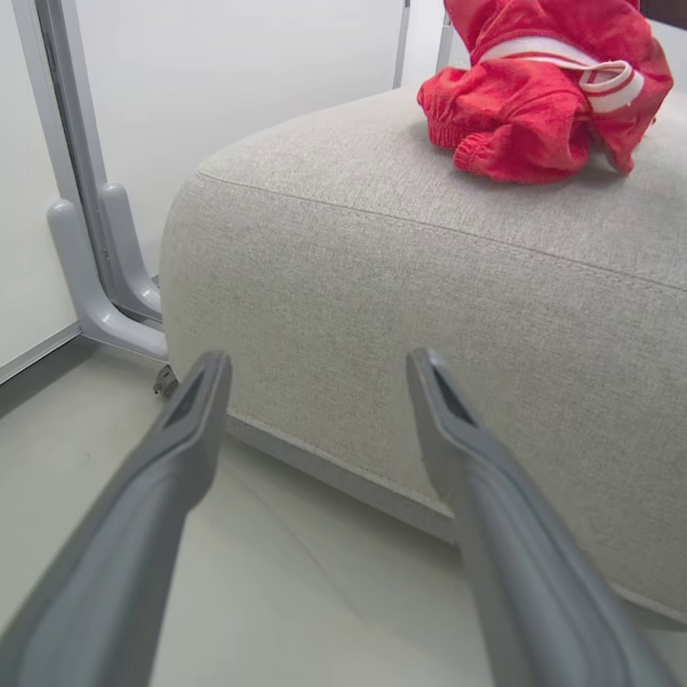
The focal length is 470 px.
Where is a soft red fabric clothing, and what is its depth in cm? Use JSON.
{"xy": [532, 106], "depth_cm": 26.6}
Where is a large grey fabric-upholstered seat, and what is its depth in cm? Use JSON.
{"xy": [532, 335], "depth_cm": 27.3}
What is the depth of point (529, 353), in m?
0.277
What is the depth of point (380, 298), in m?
0.311
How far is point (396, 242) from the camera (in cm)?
30.4
